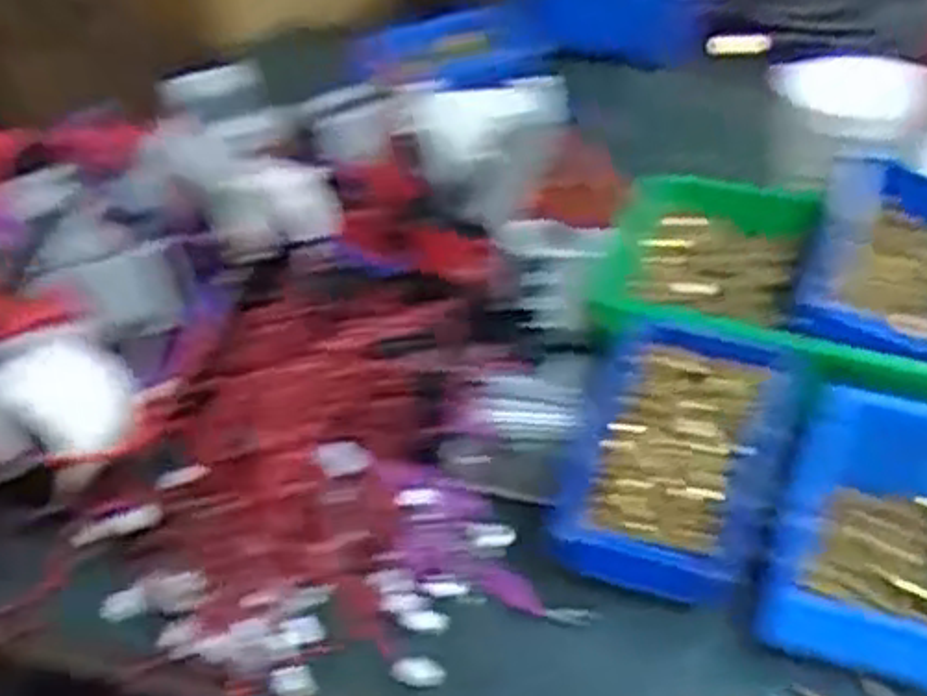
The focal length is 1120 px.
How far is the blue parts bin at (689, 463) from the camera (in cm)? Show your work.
Edges: (714, 332), (633, 593)
Physical size ≈ 16.1 cm
Apparent size = √((714 - 633)² + (593 - 332)²) = 273 px
Depth = focal length × physical size / apparent size = 1120 × 16.1 / 273 = 66.1 cm
